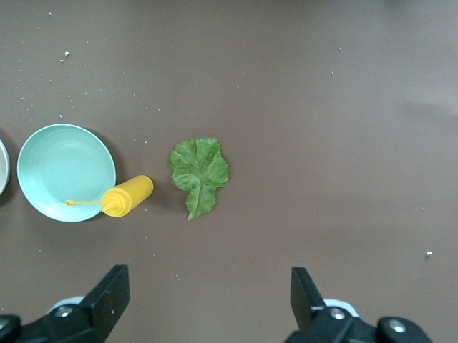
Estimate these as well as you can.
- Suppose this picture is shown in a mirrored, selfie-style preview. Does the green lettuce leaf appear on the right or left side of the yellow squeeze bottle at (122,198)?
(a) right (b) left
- b
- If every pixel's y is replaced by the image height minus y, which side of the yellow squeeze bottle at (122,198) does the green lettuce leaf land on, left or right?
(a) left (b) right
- b
